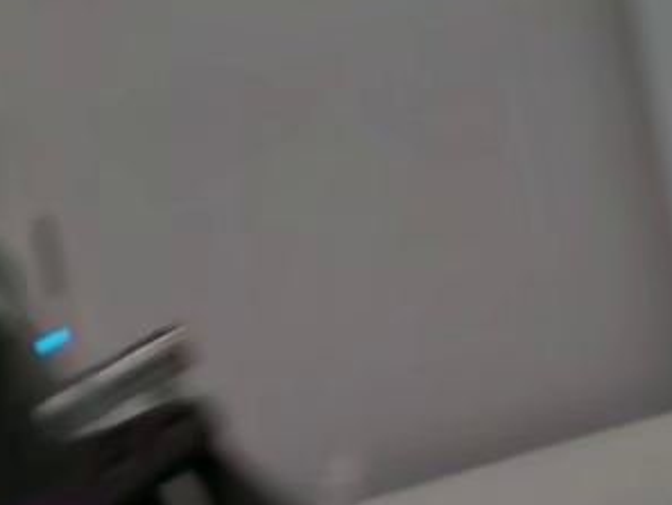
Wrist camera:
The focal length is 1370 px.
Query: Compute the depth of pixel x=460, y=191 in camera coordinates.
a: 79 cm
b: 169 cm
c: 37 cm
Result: a
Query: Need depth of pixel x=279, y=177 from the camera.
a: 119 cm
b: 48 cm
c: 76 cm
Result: c
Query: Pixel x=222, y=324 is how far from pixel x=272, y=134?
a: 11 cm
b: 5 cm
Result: a
